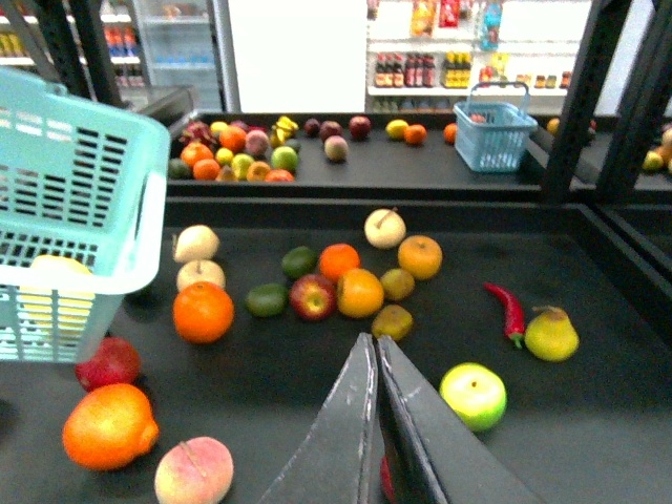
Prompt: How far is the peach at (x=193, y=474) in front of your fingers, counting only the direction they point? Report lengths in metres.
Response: Approx. 0.199m

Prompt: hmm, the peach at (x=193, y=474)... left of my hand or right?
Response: Left

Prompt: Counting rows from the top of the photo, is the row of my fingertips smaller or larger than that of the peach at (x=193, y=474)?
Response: Smaller

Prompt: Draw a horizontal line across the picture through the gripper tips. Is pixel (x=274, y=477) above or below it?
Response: Below

